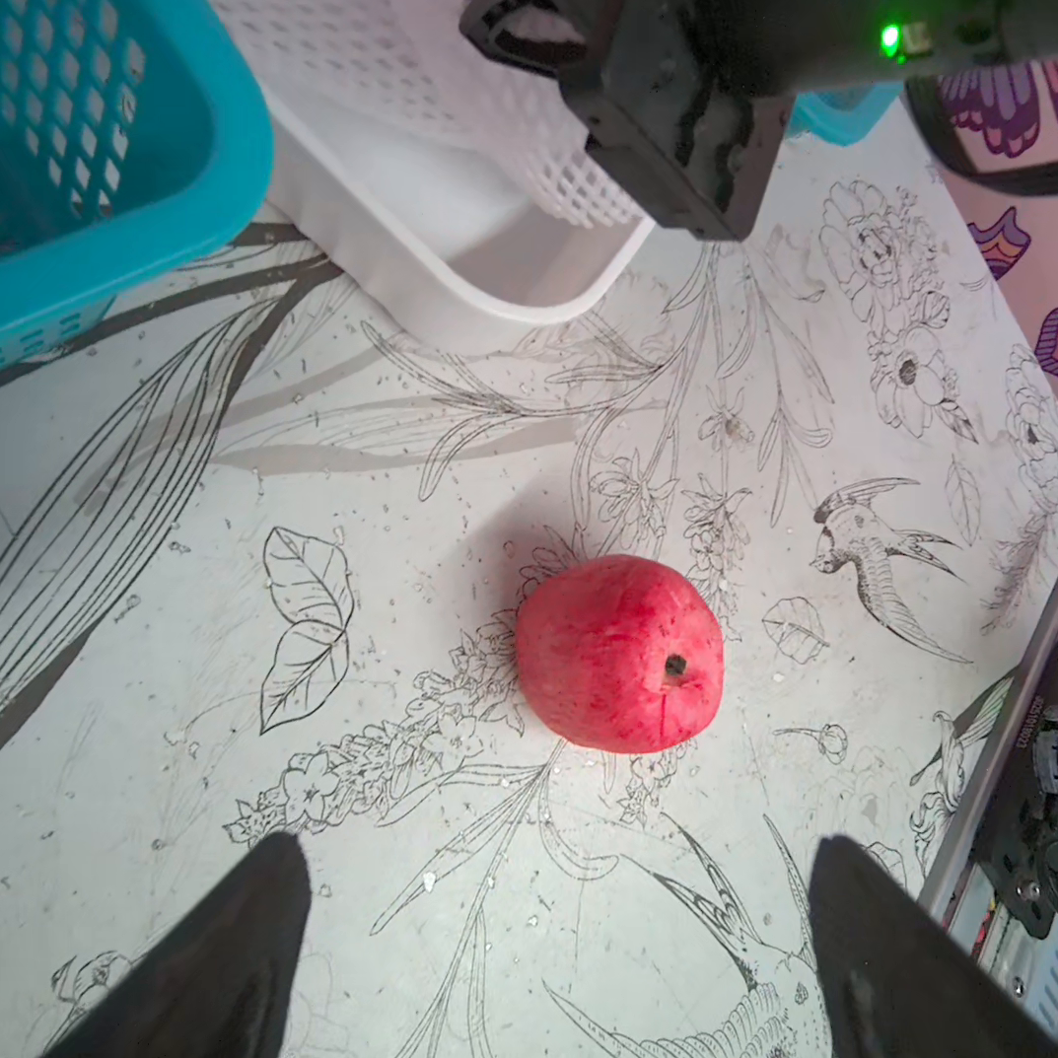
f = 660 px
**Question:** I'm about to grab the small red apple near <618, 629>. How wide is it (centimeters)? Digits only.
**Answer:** 7.6

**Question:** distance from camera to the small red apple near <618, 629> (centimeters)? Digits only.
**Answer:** 22.4

